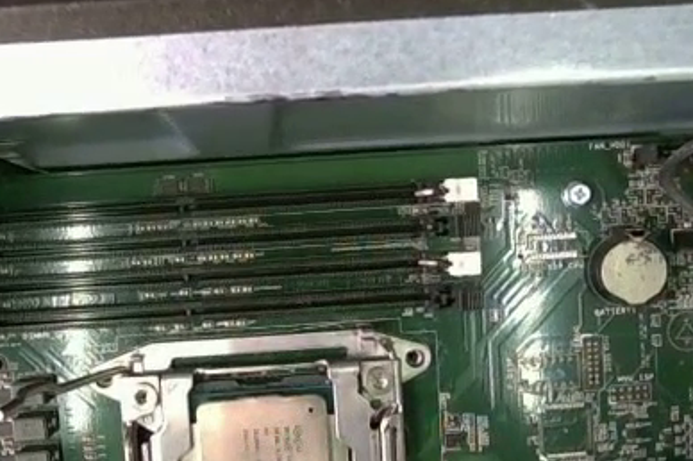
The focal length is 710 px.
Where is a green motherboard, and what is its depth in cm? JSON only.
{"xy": [568, 417], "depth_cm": 21.6}
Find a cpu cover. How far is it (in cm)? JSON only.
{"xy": [268, 444], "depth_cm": 20.7}
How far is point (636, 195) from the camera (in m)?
0.215
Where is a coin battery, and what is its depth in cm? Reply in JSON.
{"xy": [631, 268], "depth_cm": 20.9}
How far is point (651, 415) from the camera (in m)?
0.217
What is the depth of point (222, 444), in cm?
20.7
